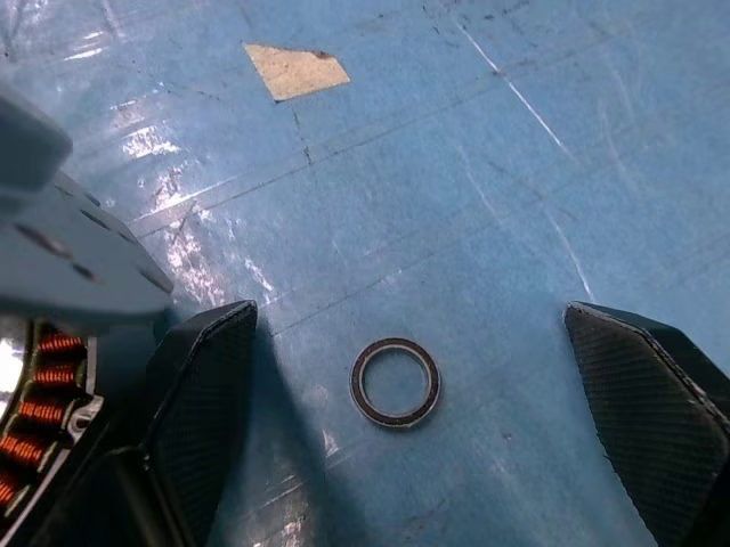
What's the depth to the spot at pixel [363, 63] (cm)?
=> It's roughly 14.4 centimetres from the lens.
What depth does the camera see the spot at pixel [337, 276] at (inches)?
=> It's about 4.5 inches away.
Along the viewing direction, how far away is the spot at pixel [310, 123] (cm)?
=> Somewhere near 13.3 centimetres.
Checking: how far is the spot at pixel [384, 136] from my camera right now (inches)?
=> That's 5.2 inches.
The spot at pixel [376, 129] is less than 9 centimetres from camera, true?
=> Nope
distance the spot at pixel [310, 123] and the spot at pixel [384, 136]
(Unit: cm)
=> That's roughly 2.2 centimetres.
